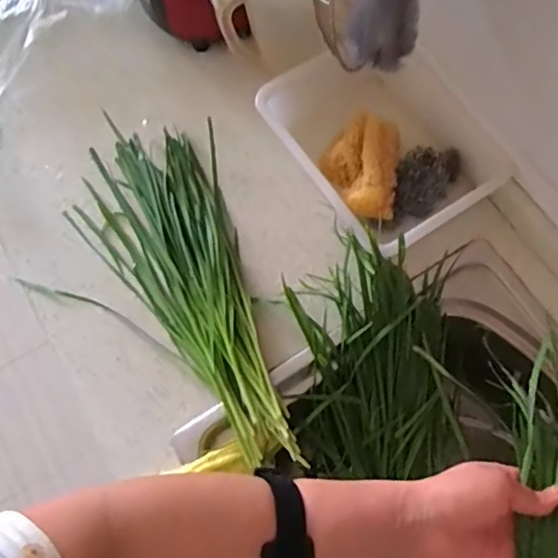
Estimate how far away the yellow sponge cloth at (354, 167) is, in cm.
66.7
